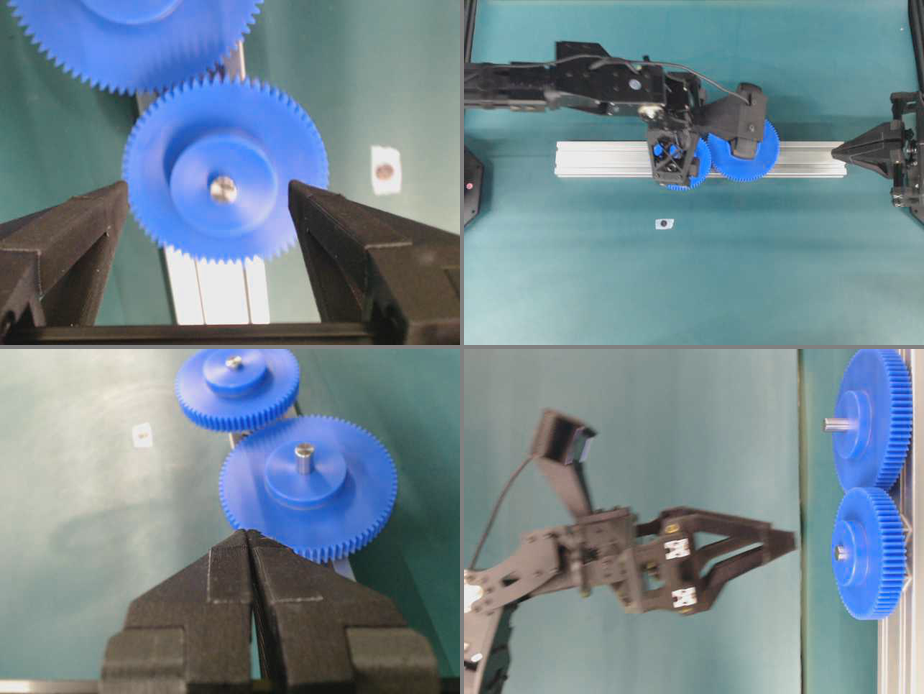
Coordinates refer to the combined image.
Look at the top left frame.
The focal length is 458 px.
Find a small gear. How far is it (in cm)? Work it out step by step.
Location: (224, 178)
Opposite edges: (123, 173), (327, 165)
Apparent size = √((327 - 123)² + (173 - 165)²) = 204 px
Physical size ≈ 10.1 cm
Depth = focal length · physical size / apparent size = 458 · 10.1 / 204 = 22.7 cm
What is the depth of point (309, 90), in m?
0.280
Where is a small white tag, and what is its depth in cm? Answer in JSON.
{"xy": [385, 170], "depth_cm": 29.5}
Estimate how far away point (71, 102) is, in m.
0.287
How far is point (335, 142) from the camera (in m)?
0.290
